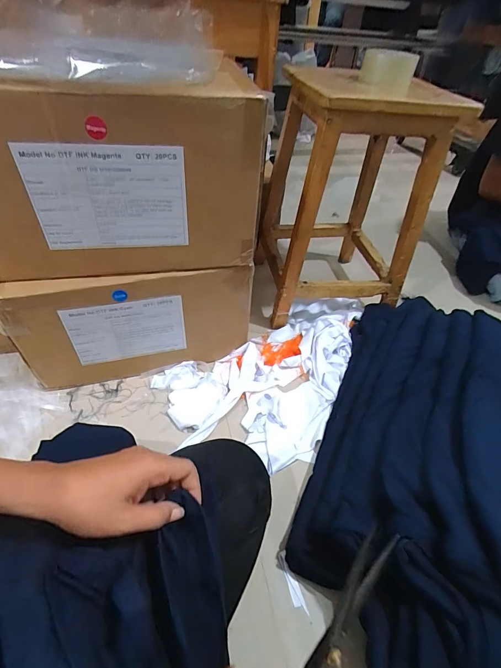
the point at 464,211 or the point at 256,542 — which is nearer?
the point at 256,542

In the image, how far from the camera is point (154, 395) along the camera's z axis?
27.53 inches

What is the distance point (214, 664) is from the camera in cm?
30.9

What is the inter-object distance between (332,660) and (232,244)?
1.703 ft

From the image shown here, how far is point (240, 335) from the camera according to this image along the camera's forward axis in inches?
28.95

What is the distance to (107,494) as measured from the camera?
0.301 metres

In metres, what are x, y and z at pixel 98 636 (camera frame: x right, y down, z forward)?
(-0.132, 0.263, 0.286)

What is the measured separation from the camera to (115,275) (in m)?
0.557

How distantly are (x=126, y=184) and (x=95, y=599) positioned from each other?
47.7 centimetres

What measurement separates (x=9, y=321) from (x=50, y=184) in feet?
0.810

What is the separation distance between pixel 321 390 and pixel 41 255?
0.578m

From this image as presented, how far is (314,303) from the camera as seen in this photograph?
907 millimetres

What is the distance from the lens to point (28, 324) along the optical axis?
1.822 feet

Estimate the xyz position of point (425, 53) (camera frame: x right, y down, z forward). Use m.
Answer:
(0.982, -1.569, 1.841)

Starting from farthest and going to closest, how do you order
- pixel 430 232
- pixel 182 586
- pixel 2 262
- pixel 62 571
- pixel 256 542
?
pixel 430 232 > pixel 2 262 > pixel 256 542 > pixel 182 586 > pixel 62 571

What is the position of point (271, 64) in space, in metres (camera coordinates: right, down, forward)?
(0.046, -0.578, 0.705)

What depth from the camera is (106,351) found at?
2.142 ft

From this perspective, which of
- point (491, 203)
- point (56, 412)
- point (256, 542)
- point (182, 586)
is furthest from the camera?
point (491, 203)

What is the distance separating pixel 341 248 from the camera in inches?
41.98

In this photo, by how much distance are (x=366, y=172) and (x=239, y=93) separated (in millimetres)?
554

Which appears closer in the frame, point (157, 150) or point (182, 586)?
point (182, 586)

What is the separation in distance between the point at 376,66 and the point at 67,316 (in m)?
0.727

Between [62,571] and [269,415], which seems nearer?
[62,571]
